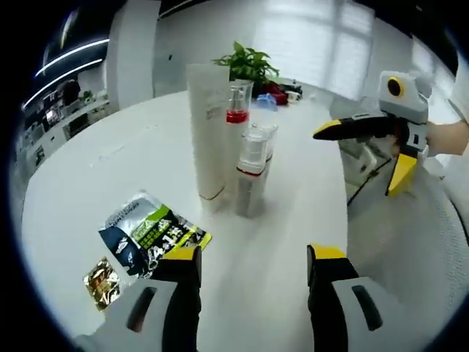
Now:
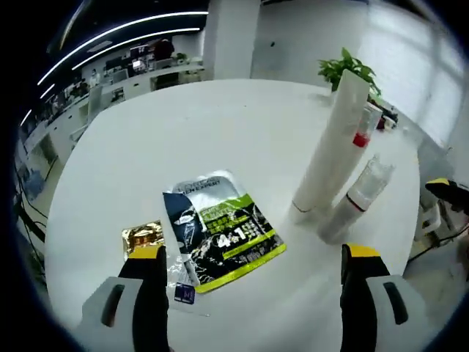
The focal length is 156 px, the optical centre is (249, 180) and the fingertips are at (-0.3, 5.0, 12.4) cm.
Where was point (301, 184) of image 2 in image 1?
[197, 175]
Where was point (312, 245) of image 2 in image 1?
[234, 225]
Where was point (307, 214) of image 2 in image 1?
[218, 200]
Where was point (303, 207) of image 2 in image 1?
[208, 195]
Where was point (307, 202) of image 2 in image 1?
[209, 189]
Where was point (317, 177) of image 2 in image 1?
[205, 164]
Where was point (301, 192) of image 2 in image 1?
[200, 183]
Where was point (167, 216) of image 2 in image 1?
[109, 249]
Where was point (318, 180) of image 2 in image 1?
[207, 166]
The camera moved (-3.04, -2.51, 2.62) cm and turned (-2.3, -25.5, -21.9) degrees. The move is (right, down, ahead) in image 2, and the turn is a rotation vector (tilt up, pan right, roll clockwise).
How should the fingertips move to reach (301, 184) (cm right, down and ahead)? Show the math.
Match in image 1: (197, 175)
Lens distortion: too large to triangulate
Depth by eye ≈ 16.4 cm
Right of the camera ≈ 5.7 cm
Down from the camera ≈ 0.4 cm
From the fingertips = (right, down, depth) - fingertips = (5.7, 0.4, 16.4) - (-0.3, 5.0, 12.4) = (6.0, -4.6, 4.0) cm
Is that point where the fingertips would close? no
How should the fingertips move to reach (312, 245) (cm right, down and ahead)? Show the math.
Match in image 1: (234, 225)
Lens distortion: too large to triangulate
Depth by eye ≈ 18.0 cm
Right of the camera ≈ 8.3 cm
Down from the camera ≈ 8.5 cm
From the fingertips = (right, down, depth) - fingertips = (8.3, 8.5, 18.0) - (-0.3, 5.0, 12.4) = (8.6, 3.5, 5.6) cm
Is that point where the fingertips would close? no
